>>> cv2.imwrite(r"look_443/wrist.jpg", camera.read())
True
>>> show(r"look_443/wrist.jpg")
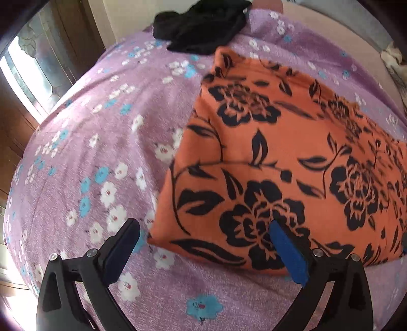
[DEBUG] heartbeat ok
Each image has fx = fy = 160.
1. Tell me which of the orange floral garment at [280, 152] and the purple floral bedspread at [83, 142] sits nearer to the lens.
The orange floral garment
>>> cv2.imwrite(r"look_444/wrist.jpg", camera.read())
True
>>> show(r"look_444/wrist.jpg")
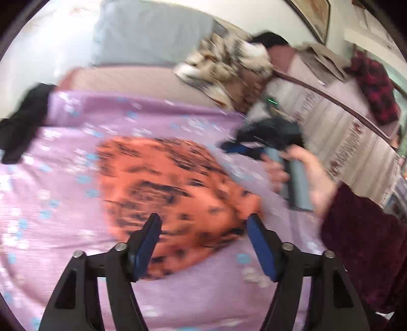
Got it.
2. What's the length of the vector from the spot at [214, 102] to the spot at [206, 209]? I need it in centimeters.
Roughly 55.7 centimeters
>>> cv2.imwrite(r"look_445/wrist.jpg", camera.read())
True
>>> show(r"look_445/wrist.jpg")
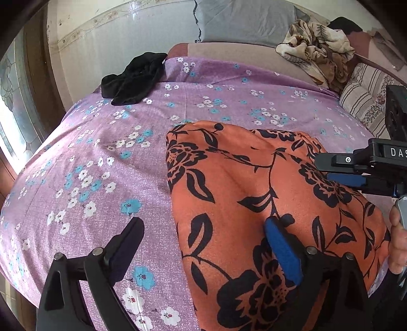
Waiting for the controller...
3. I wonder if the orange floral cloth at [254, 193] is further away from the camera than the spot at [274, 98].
No
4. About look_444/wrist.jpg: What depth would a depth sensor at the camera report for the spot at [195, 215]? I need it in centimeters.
Roughly 19.8 centimeters
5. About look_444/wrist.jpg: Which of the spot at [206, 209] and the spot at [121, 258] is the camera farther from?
The spot at [206, 209]
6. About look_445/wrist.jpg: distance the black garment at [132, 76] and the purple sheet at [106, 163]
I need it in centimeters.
Roughly 44.3 centimeters
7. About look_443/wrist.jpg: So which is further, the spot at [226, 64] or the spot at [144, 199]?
The spot at [226, 64]
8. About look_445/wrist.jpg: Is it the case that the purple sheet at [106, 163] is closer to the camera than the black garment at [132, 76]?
Yes
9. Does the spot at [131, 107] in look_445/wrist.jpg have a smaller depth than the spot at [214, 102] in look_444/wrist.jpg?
Yes
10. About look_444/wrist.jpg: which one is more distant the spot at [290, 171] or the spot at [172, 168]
The spot at [172, 168]
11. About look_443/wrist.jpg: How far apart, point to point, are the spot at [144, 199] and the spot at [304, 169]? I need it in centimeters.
Roughly 14.7 centimeters
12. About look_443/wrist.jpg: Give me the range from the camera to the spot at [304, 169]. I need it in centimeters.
Roughly 11.7 centimeters
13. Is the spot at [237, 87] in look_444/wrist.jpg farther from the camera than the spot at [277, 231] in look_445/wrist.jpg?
Yes
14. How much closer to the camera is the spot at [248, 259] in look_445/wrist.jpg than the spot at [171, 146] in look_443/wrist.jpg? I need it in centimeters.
8.2 centimeters
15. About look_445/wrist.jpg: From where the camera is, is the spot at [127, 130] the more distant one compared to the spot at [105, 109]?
No
